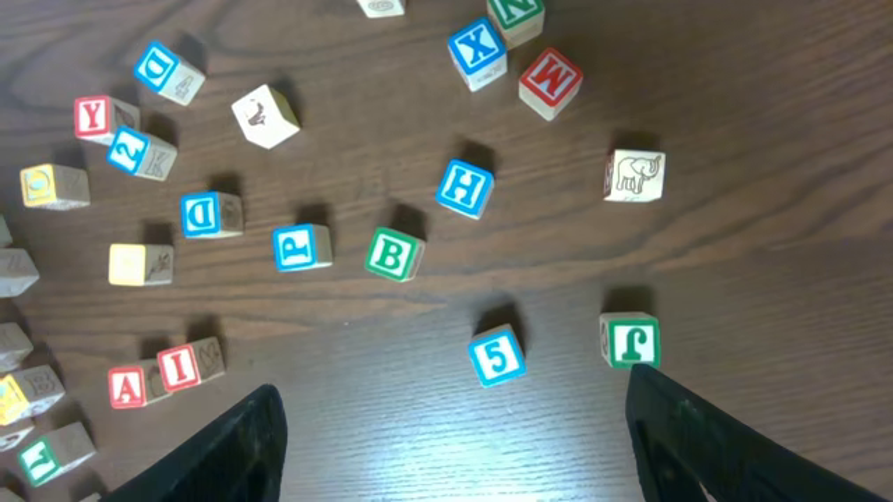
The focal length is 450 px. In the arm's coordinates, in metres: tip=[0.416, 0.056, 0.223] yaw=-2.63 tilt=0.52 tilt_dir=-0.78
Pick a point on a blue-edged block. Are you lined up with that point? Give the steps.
Blue-edged block: pixel (466, 186)
Going straight down, the gripper lands at: (494, 321)
Gap right in the image ≈ -0.017 m
Gap up in the image ≈ 0.091 m
Image right, in the arm's axes = (cos(yaw), sin(yaw)) = (cos(-2.63), sin(-2.63)) = (-0.872, -0.490)
Image up, in the arm's axes = (-sin(yaw), cos(yaw)) = (0.490, -0.872)
Move = gap right × image right + gap up × image up = -0.017 × (-0.872, -0.490) + 0.091 × (0.490, -0.872) = (0.059, -0.071) m
Goal = tip + move = (0.416, 0.056) + (0.059, -0.071) = (0.475, -0.015) m
Distance to move = √(0.059² + (-0.071)²) = 0.092 m
Lined up (within 0.02 m)? 0.092 ≥ 0.02, so no
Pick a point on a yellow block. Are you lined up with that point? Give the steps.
Yellow block: pixel (126, 253)
Going straight down, the gripper lands at: (494, 321)
Gap right in the image ≈ -0.271 m
Gap up in the image ≈ 0.047 m
Image right, in the arm's axes = (cos(yaw), sin(yaw)) = (cos(-2.63), sin(-2.63)) = (-0.872, -0.490)
Image up, in the arm's axes = (-sin(yaw), cos(yaw)) = (0.490, -0.872)
Move = gap right × image right + gap up × image up = -0.271 × (-0.872, -0.490) + 0.047 × (0.490, -0.872) = (0.259, 0.092) m
Goal = tip + move = (0.416, 0.056) + (0.259, 0.092) = (0.675, 0.148) m
Distance to move = √(0.259² + 0.092²) = 0.275 m
Lined up (within 0.02 m)? 0.275 ≥ 0.02, so no
